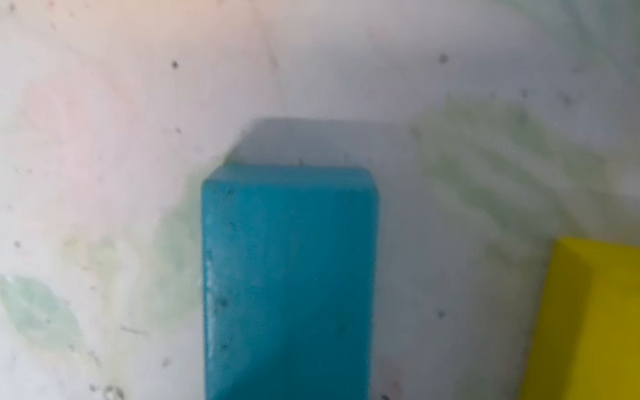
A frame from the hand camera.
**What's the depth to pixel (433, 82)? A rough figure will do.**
It's roughly 3 inches from the lens.

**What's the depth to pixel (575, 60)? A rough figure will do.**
It's roughly 3 inches from the lens.

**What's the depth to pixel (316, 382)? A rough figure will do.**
It's roughly 3 inches from the lens.

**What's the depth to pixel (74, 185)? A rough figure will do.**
It's roughly 4 inches from the lens.

